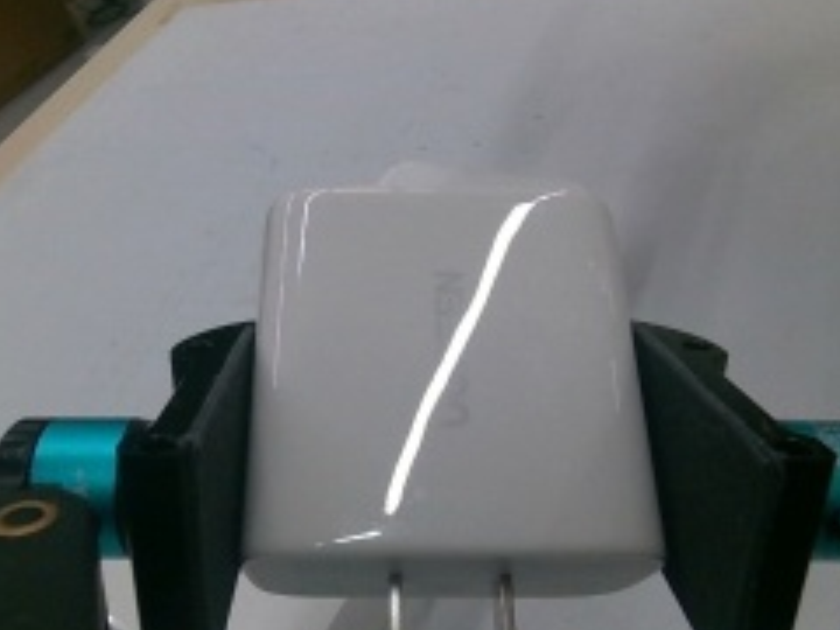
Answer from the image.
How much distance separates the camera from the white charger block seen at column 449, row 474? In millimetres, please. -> ~89 millimetres.
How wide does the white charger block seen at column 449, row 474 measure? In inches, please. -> ~1.9 inches.
